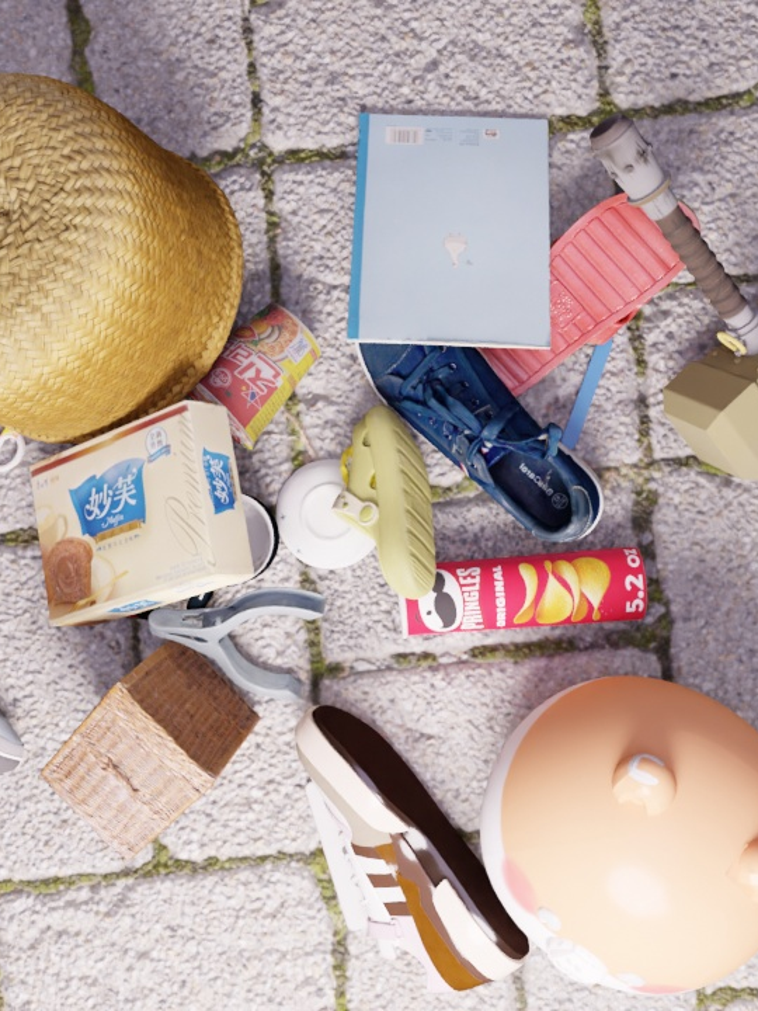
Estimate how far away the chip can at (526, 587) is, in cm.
118.4
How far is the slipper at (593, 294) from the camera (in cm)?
119.3
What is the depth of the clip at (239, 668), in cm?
114.9
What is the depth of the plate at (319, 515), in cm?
121.2
